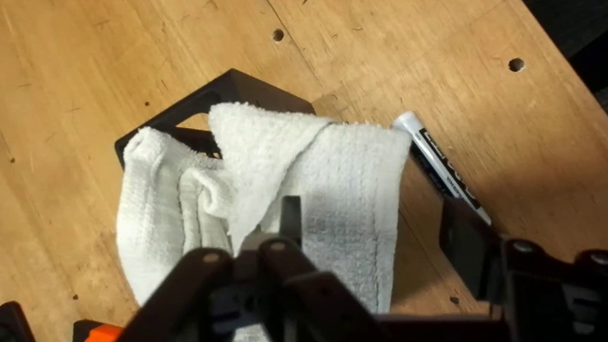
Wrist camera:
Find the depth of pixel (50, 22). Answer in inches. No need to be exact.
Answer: 16 in
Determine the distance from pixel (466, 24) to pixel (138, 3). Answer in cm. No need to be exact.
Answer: 28 cm
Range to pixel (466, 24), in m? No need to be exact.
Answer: 0.29 m
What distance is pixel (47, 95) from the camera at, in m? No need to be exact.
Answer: 0.41 m
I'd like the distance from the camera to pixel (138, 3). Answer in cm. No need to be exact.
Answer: 37 cm
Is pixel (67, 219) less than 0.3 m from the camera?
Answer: nope
